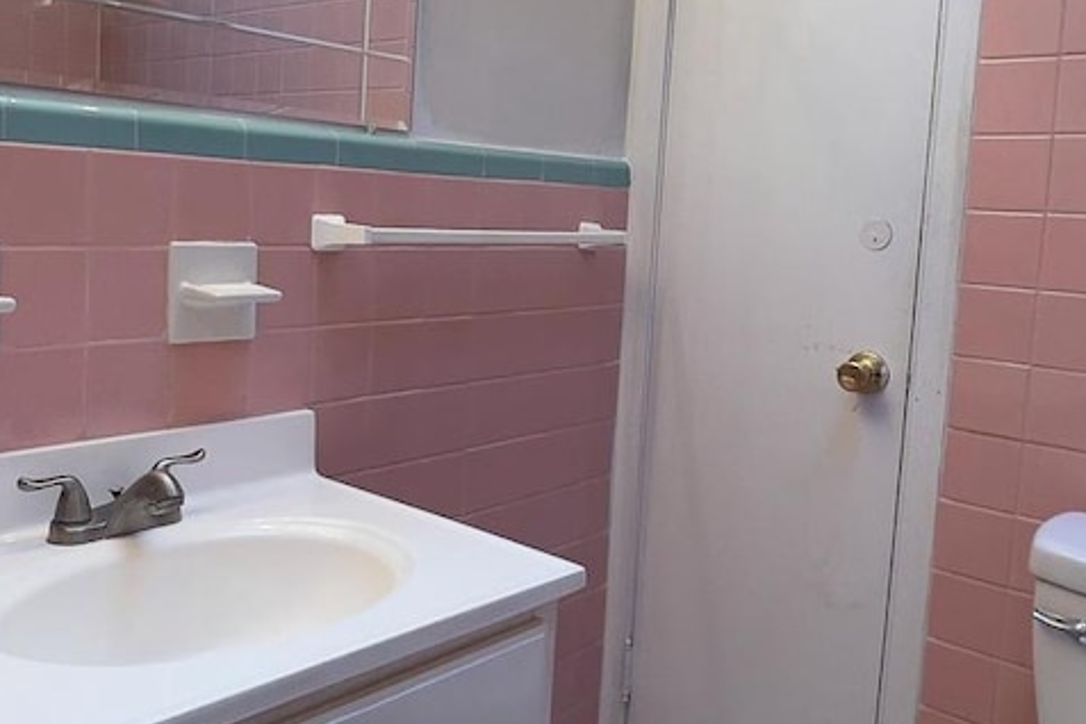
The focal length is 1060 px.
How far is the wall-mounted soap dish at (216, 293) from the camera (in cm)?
125.2
